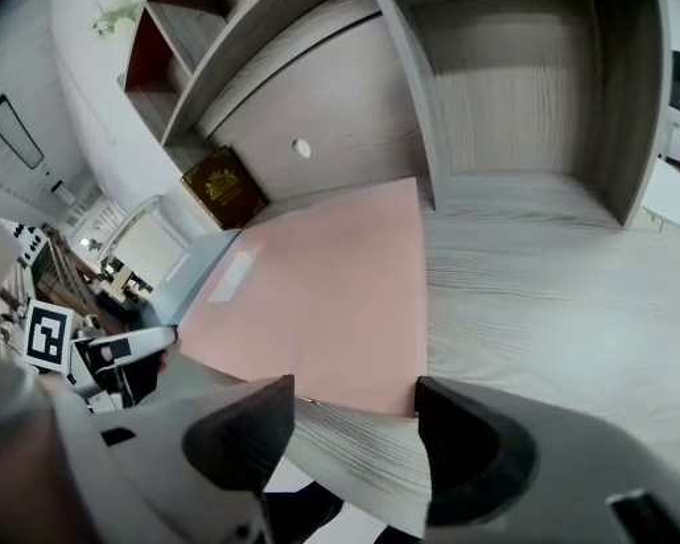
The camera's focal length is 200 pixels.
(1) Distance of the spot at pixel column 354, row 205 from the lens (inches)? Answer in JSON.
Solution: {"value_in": 7.1}
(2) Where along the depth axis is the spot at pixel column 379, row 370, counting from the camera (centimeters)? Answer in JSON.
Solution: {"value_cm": 9.3}
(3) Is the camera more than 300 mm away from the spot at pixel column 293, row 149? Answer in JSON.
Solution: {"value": true}
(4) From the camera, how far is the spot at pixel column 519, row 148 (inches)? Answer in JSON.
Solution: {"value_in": 8.4}
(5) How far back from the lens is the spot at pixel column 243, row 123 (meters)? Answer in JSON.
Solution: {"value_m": 0.418}
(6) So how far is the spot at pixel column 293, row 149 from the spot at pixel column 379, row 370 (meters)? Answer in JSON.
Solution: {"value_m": 0.499}
